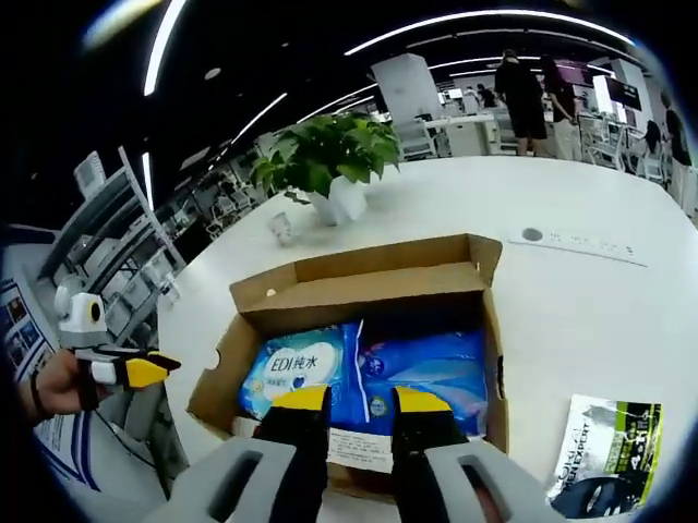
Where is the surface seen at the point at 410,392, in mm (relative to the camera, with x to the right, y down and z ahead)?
(24, 52, 95)

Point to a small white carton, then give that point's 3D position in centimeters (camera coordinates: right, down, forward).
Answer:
(359, 448), at (0.0, 11.7, 12.9)

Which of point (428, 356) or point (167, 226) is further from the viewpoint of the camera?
point (167, 226)

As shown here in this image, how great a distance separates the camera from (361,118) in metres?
0.455

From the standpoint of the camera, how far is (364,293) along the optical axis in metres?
0.236

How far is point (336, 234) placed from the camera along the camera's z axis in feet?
1.873

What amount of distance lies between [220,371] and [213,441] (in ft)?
0.430

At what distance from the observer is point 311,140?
1.359ft

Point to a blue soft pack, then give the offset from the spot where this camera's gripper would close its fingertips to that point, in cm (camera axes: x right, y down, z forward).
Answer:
[428,372], offset (4.2, 1.6, 3.6)

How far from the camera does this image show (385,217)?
1.805ft

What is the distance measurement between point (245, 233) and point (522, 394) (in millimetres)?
1160

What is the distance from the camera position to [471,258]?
0.277 m

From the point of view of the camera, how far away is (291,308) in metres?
0.246

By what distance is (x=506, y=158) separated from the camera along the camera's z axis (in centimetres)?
64.8

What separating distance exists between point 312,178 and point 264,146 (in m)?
6.009

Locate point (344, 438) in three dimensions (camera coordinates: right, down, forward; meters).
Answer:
(-0.011, 0.115, 0.138)

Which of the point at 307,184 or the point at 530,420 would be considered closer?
the point at 530,420

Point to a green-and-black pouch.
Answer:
(604, 458)

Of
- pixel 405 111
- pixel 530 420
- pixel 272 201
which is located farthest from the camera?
pixel 405 111

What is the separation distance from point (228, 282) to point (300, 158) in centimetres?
41.9
